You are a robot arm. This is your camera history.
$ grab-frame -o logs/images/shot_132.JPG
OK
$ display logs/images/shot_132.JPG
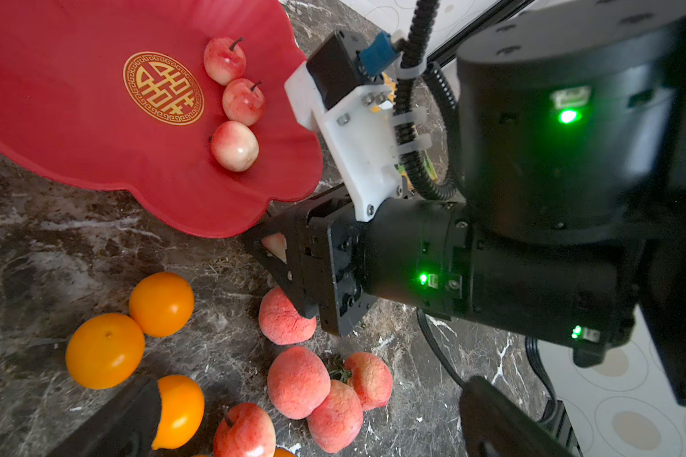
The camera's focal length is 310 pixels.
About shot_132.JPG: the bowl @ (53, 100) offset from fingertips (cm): left 14.6, up 6.4, forward 12.5
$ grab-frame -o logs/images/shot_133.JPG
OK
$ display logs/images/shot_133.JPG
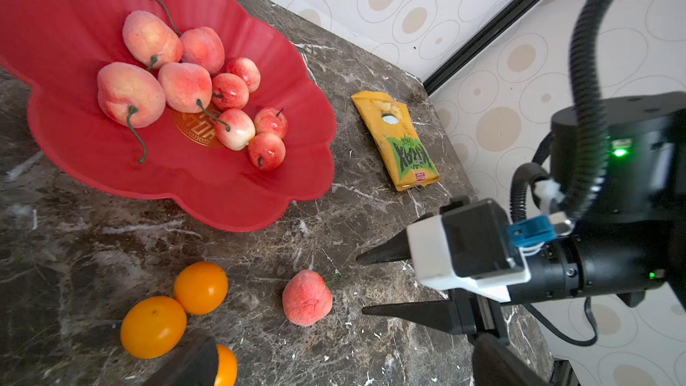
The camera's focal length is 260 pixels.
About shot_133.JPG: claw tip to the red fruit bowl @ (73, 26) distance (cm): 27.5
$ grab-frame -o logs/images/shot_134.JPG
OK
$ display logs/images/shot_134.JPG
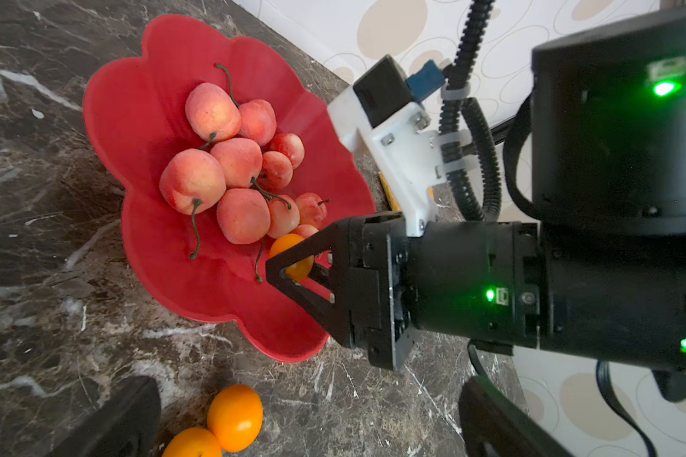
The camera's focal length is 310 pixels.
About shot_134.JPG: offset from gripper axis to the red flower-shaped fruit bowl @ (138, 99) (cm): left 10.7, up 6.2
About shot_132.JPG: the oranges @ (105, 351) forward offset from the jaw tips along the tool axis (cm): 4.0
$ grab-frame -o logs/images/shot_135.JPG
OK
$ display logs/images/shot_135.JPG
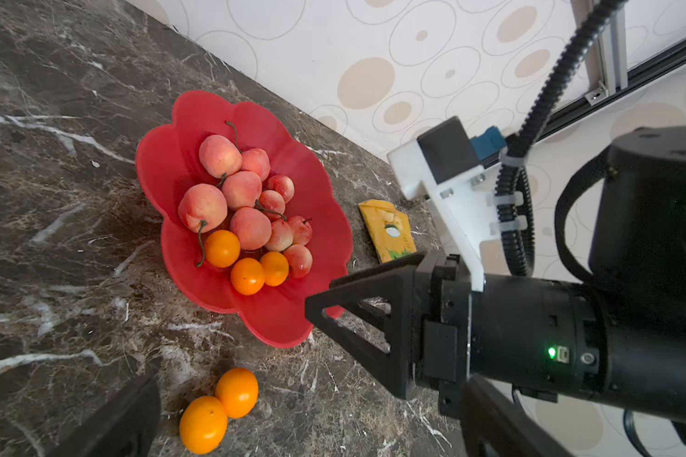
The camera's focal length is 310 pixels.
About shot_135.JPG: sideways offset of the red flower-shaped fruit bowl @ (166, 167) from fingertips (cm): left 12.4
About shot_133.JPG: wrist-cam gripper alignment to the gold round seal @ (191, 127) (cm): left 14.3, up 3.3
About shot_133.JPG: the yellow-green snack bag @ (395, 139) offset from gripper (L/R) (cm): right 8.8
